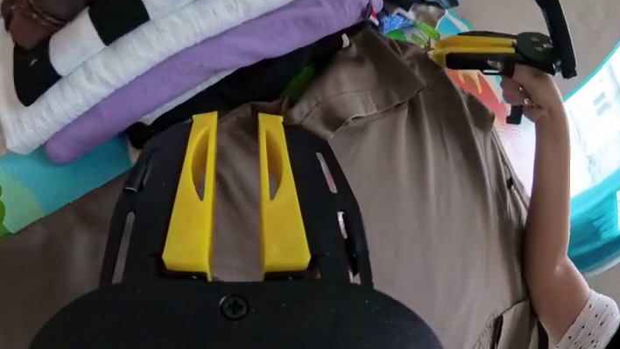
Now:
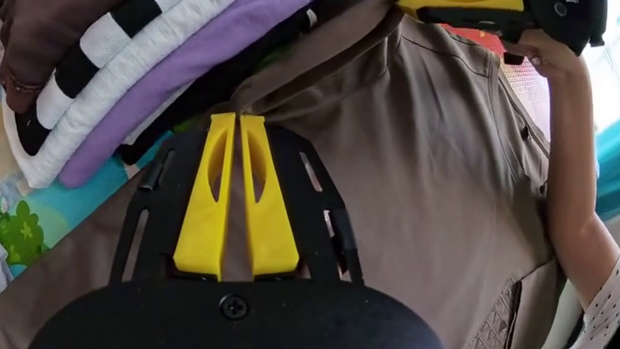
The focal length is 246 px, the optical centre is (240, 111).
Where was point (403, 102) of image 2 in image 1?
[418, 134]
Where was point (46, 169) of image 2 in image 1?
[36, 129]
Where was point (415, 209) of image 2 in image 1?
[424, 235]
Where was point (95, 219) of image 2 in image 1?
[80, 206]
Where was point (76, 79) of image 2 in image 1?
[116, 24]
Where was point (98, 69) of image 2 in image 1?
[147, 20]
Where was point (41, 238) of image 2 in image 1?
[1, 218]
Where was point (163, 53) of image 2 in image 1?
[220, 27]
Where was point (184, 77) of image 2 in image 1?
[232, 60]
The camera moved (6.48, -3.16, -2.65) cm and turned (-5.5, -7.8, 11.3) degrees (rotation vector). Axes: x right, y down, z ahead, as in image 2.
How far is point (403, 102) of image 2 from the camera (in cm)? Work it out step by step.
Match in image 1: (418, 134)
Lens distortion: too large to triangulate
Depth by eye ~ 25.7 cm
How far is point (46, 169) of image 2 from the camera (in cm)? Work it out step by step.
Match in image 1: (36, 129)
Lens distortion: too large to triangulate
Depth by eye ~ 19.7 cm
